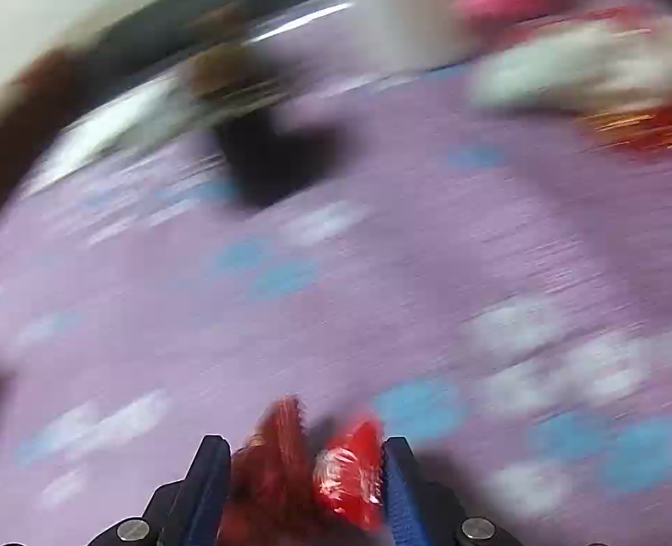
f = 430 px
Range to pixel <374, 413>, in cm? 14.0 cm
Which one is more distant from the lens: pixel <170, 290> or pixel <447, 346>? Pixel <170, 290>
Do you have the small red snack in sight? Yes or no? Yes
